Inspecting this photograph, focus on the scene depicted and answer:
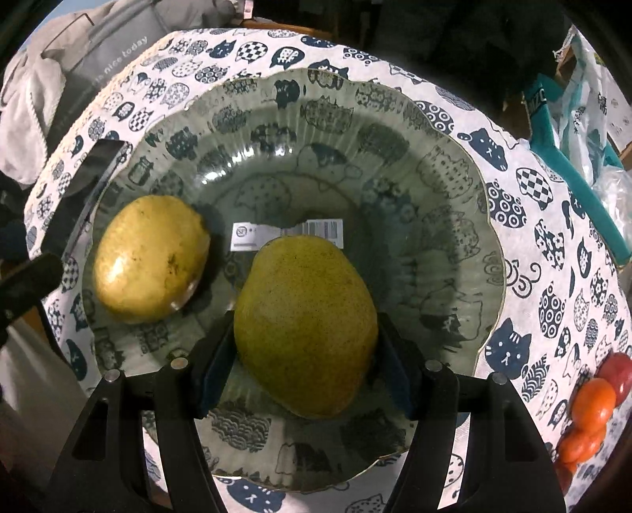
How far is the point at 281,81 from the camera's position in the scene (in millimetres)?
155

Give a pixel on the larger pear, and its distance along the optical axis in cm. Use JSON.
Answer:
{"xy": [306, 336], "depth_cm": 8.0}

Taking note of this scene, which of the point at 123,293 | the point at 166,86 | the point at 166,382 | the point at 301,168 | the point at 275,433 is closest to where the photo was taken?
the point at 166,382

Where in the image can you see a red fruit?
(616, 371)

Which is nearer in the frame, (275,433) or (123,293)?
(123,293)

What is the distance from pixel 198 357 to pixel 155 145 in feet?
0.541

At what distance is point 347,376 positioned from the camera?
3.19 inches

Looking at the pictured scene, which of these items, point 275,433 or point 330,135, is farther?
point 330,135

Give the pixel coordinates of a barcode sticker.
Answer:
(288, 233)

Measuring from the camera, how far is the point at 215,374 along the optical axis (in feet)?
0.247

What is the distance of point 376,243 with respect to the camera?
0.149m

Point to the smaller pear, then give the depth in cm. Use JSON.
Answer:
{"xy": [150, 257], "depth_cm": 10.2}

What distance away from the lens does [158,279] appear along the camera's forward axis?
10.6 centimetres

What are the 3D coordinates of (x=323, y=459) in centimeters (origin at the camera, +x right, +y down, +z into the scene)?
(1.1, 12.5, 11.0)

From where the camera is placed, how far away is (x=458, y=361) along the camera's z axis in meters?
0.087

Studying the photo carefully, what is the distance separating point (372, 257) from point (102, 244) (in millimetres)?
159

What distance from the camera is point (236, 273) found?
0.154 m

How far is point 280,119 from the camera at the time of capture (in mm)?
177

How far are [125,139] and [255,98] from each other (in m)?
0.170

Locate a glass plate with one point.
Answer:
(356,118)

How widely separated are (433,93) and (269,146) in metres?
0.148

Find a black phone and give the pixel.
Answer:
(87,178)

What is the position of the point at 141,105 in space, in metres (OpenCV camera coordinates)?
(-0.205, -0.188, 0.209)
